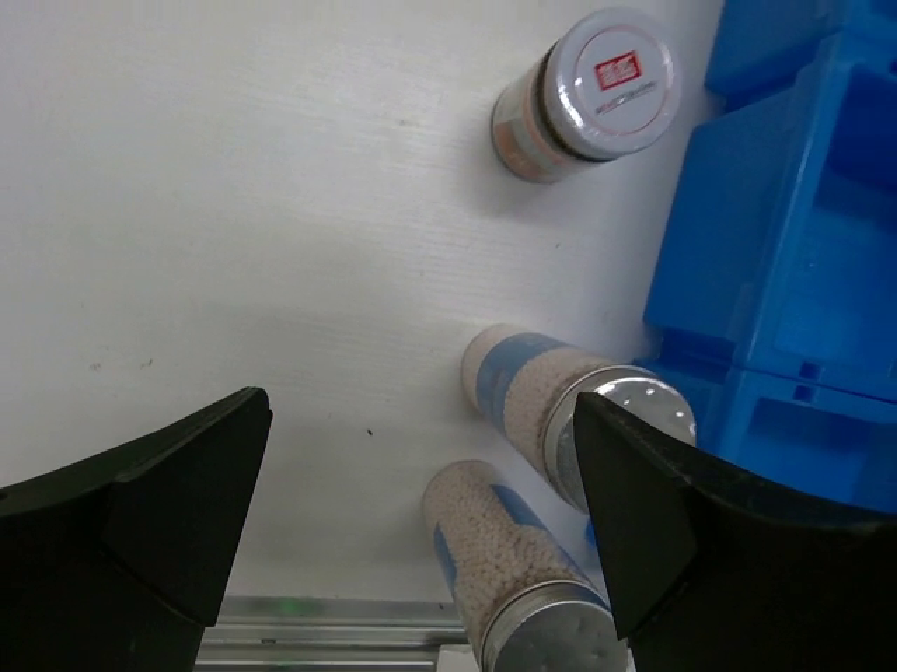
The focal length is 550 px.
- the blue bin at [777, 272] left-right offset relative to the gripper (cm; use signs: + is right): 15.7
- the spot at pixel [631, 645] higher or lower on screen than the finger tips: lower
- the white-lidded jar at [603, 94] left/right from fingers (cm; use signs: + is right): 7.5
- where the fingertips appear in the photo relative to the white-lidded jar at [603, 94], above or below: below
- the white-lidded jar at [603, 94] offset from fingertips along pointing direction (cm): 15.0
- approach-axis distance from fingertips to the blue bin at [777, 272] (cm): 9.8
